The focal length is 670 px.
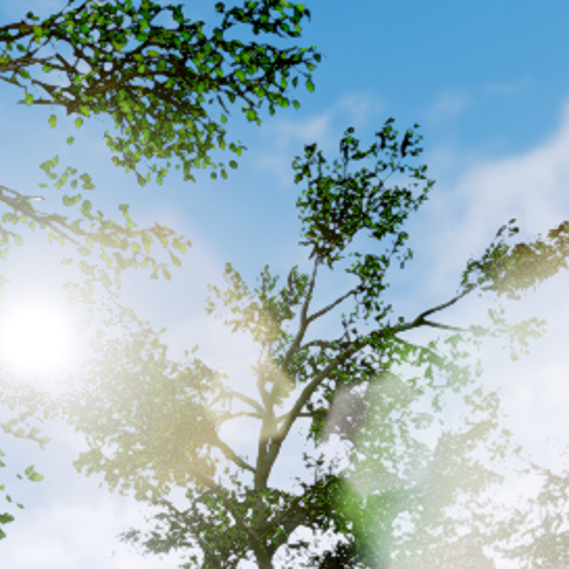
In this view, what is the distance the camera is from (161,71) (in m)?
15.4

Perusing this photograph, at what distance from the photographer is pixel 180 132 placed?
18494 millimetres

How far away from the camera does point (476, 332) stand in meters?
33.4

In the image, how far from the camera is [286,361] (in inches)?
1207

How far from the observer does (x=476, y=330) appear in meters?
33.4

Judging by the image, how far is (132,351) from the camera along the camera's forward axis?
2137 cm

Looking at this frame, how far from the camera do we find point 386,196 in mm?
27782

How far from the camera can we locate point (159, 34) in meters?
15.5
